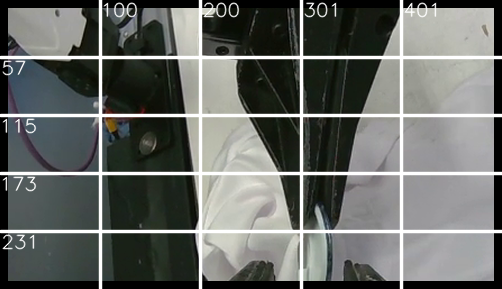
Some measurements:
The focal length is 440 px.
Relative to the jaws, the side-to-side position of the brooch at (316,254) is 0.5 cm right.
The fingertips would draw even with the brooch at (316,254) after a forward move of 1.4 cm.
